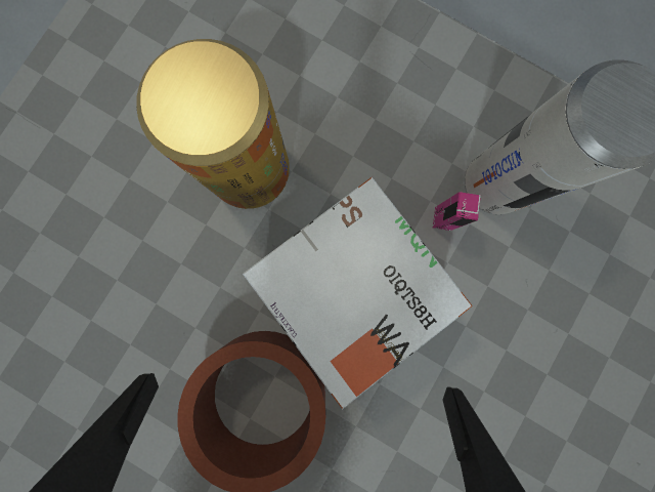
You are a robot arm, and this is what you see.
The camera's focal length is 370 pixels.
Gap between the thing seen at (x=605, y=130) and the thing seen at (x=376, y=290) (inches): 3
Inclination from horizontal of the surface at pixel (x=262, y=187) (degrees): 90
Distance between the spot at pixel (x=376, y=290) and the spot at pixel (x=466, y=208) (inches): 3
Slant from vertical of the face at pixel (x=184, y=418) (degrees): 90
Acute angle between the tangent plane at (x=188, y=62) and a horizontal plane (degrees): 0
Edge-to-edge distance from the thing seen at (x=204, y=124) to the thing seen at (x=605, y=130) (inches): 6
